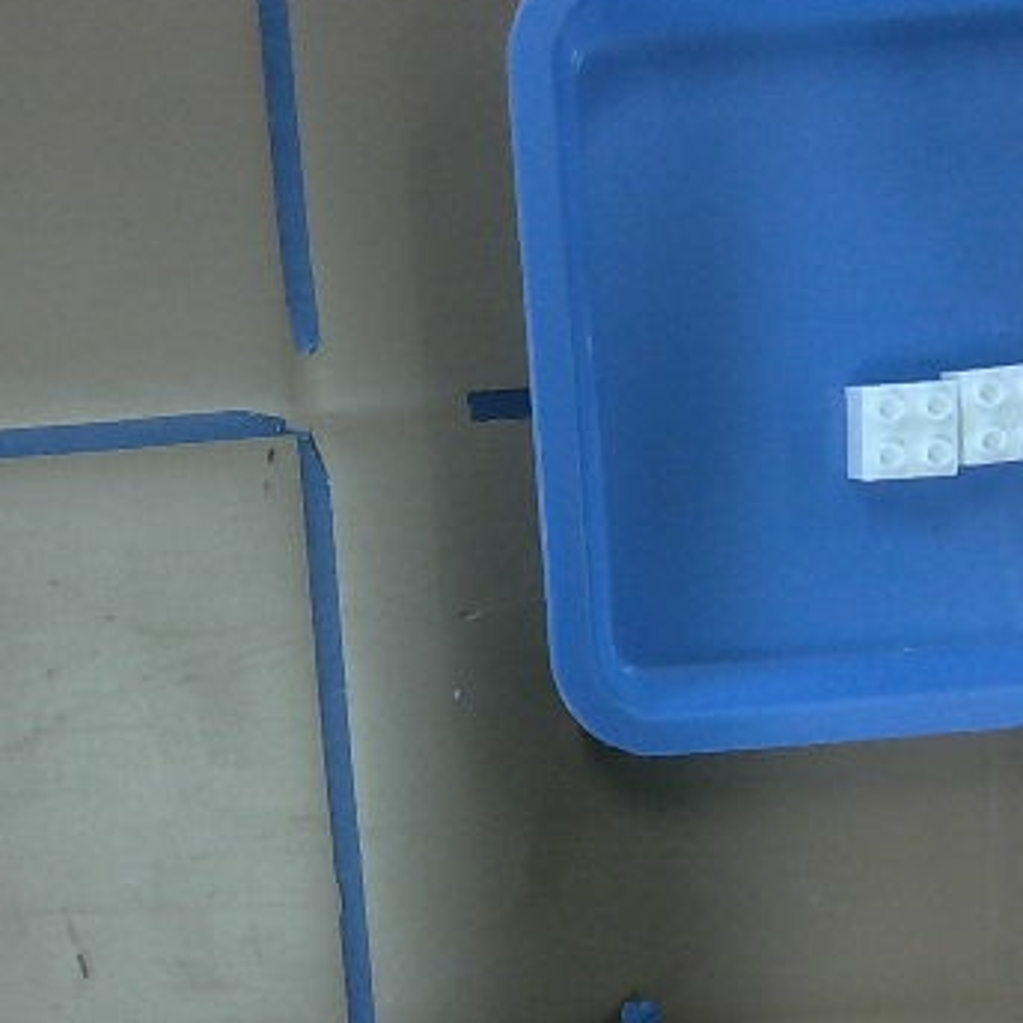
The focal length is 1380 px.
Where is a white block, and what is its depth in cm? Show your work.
Position in the image: (899, 426)
Edges: (850, 433), (960, 428)
Apparent span = sqrt((960 - 850)**2 + (433 - 428)**2) = 110 px
True span ~ 3.7 cm
Distance = focal length * true span / apparent span = 1380 * 3.7 / 110 = 46.4 cm
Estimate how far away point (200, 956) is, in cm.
51.6
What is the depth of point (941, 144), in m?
0.472
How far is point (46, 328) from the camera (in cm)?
48.2
